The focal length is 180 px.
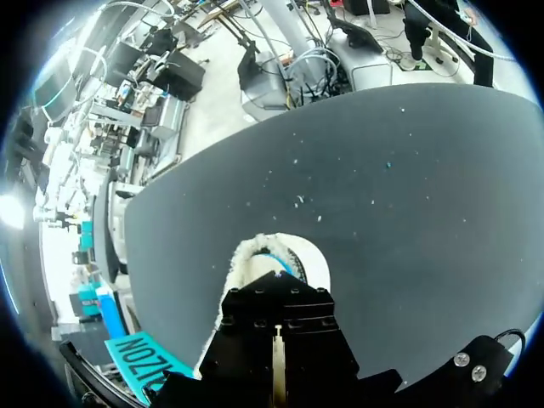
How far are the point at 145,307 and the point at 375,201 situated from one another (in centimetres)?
52.5

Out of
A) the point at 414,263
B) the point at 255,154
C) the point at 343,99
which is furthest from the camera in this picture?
the point at 255,154

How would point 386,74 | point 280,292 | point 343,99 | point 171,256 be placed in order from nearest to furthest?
point 280,292, point 343,99, point 171,256, point 386,74

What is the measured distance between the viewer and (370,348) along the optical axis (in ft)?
0.38

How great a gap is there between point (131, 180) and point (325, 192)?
3.19 m

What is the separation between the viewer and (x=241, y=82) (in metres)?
0.72

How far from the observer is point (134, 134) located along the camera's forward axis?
150.1cm

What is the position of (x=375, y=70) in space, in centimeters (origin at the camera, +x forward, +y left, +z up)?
(54.1, -44.7, 63.3)

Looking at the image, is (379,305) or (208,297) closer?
(379,305)

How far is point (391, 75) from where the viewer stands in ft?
1.83

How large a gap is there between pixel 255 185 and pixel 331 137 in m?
0.09

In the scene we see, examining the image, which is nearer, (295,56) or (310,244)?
(310,244)

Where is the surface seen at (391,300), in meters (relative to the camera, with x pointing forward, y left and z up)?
(0.118, -0.099, -0.080)

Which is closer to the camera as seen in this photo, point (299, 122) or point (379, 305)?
point (379, 305)

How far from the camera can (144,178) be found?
1.81 metres

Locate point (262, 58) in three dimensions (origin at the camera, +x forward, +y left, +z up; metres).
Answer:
(0.783, 0.088, 0.891)

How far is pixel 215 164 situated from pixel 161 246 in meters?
0.19

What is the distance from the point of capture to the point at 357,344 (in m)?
0.12

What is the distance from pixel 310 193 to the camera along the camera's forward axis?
161 mm

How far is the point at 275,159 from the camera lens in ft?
0.59

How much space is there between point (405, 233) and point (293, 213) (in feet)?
0.34

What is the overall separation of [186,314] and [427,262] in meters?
0.33

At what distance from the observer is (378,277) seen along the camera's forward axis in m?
0.13
